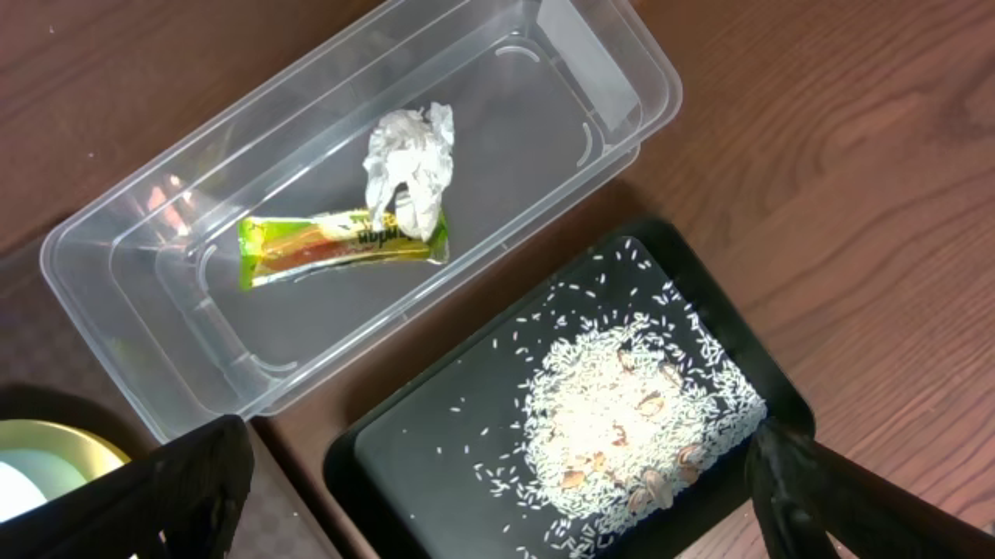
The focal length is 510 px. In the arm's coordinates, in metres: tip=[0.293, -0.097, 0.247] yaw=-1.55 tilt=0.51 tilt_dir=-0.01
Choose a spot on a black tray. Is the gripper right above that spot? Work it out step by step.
Black tray: pixel (420, 482)
Going straight down, the gripper lands at: (487, 356)
Offset right in the picture ≈ -0.046 m
Offset up in the picture ≈ -0.087 m
Picture right, in the arm's axes = (cos(yaw), sin(yaw)) = (cos(-1.55), sin(-1.55)) = (0.021, -1.000)
Picture up, in the arm's axes = (-sin(yaw), cos(yaw)) = (1.000, 0.021)
Move = offset right × picture right + offset up × picture up = -0.046 × (0.021, -1.000) + (-0.087) × (1.000, 0.021) = (-0.088, 0.044) m
New position = tip + move = (0.293, -0.097) + (-0.088, 0.044) = (0.205, -0.053) m
Distance to move = √((-0.088)² + 0.044²) = 0.098 m
Lined up (within 0.02 m)? 0.098 ≥ 0.02, so no
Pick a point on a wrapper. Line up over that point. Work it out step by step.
Wrapper: pixel (344, 241)
Going straight down, the gripper lands at: (487, 356)
Offset right in the picture ≈ -0.093 m
Offset up in the picture ≈ 0.075 m
Picture right, in the arm's axes = (cos(yaw), sin(yaw)) = (cos(-1.55), sin(-1.55)) = (0.021, -1.000)
Picture up, in the arm's axes = (-sin(yaw), cos(yaw)) = (1.000, 0.021)
Move = offset right × picture right + offset up × picture up = -0.093 × (0.021, -1.000) + 0.075 × (1.000, 0.021) = (0.073, 0.095) m
New position = tip + move = (0.293, -0.097) + (0.073, 0.095) = (0.366, -0.002) m
Distance to move = √(0.073² + 0.095²) = 0.120 m
Lined up already (within 0.02 m)? 0.120 ≥ 0.02, so no
